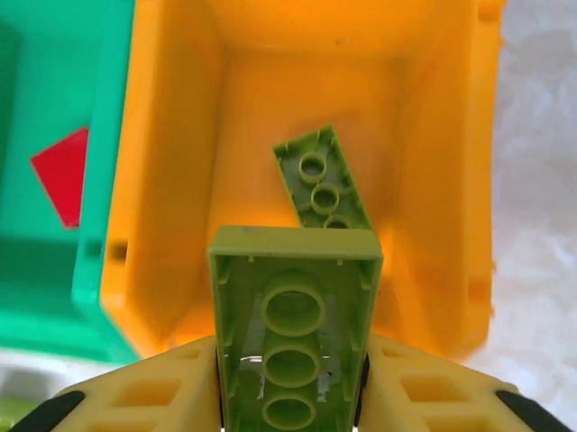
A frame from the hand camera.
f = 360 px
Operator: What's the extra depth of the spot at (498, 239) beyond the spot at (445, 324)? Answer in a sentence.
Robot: The spot at (498, 239) is more remote from the camera than the spot at (445, 324) by 6.0 centimeters.
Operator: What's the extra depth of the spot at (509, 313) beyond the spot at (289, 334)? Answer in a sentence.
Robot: The spot at (509, 313) is more remote from the camera than the spot at (289, 334) by 10.9 centimeters.
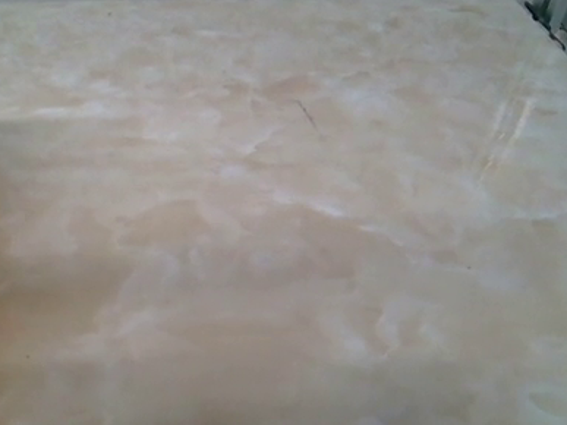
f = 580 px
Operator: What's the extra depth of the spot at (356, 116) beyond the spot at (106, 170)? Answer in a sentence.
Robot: The spot at (356, 116) is more remote from the camera than the spot at (106, 170) by 4.9 centimeters.
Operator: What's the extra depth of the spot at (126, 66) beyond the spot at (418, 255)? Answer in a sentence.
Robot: The spot at (126, 66) is more remote from the camera than the spot at (418, 255) by 9.0 centimeters.
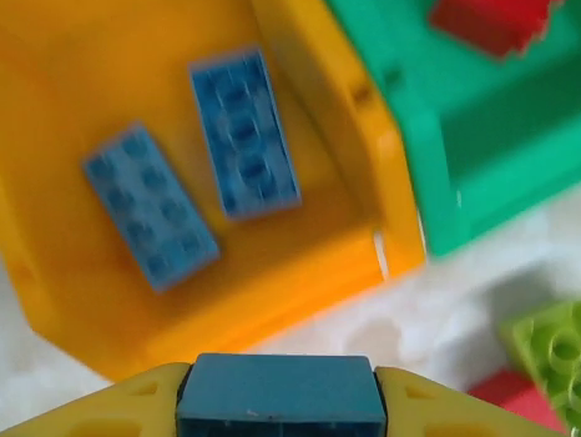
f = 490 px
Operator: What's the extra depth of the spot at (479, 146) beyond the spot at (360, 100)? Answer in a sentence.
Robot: The spot at (479, 146) is more remote from the camera than the spot at (360, 100) by 7.1 centimeters.
